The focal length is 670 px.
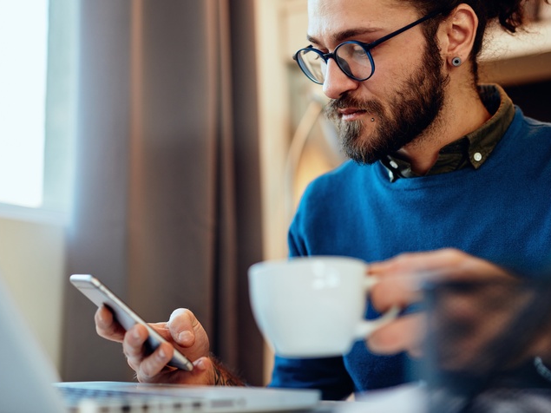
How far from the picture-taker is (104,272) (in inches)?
59.5

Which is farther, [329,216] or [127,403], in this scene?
[329,216]

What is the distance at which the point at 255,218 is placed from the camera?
1974 mm

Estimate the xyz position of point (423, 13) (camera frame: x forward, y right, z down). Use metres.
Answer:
(1.16, 0.26, -0.33)

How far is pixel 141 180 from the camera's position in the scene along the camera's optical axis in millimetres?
1622

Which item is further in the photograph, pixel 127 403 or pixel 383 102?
pixel 383 102

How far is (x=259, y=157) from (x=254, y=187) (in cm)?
9

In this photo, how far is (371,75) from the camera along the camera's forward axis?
1.13 m

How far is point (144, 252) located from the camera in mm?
1604

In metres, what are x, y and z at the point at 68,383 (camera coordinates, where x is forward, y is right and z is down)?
(0.78, -0.24, 0.21)

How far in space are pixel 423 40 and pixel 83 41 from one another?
2.60 feet

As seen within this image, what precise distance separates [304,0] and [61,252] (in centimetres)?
130

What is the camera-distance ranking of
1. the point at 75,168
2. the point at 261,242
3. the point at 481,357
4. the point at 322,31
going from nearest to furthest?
the point at 481,357, the point at 322,31, the point at 75,168, the point at 261,242

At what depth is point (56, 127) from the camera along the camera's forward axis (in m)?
1.63

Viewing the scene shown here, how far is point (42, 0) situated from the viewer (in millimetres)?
1612

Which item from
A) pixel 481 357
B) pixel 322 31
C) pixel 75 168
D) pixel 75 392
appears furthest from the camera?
pixel 75 168

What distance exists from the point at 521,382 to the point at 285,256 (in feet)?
5.87

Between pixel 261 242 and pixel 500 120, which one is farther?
pixel 261 242

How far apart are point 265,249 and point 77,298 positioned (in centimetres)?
68

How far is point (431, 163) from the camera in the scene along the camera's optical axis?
3.90ft

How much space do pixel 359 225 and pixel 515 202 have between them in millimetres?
274

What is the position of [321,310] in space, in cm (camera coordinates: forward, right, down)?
(45, 3, 7)

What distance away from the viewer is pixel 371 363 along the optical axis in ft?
3.46
